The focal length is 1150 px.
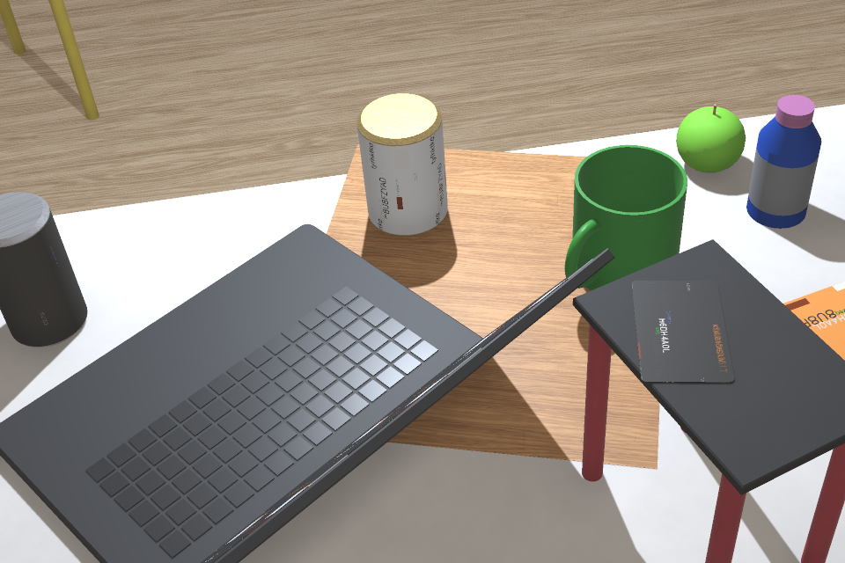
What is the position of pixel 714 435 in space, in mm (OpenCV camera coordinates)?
(164, 86, 649)

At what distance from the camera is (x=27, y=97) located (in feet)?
8.799

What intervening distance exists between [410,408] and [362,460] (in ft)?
0.142

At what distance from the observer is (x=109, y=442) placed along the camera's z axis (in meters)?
0.881

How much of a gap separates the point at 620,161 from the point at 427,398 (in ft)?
1.271

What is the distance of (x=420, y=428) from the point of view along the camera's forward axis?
0.886 meters

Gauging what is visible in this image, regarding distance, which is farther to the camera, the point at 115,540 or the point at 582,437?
the point at 582,437

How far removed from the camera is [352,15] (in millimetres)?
2852

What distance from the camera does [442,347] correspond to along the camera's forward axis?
0.929 meters

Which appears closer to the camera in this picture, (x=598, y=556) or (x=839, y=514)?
(x=839, y=514)

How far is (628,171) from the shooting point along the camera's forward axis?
0.987 metres

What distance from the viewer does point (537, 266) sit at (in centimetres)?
100.9

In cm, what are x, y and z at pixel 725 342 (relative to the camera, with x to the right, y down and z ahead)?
(18.3, 3.7, 69.8)

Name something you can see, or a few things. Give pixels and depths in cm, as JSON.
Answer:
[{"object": "bottle", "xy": [784, 164], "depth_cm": 97.6}, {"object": "laptop", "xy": [246, 403], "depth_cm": 89.9}]

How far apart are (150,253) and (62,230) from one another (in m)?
0.098

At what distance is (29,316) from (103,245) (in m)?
0.139

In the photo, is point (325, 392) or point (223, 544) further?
point (325, 392)

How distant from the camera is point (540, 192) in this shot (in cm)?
108.1
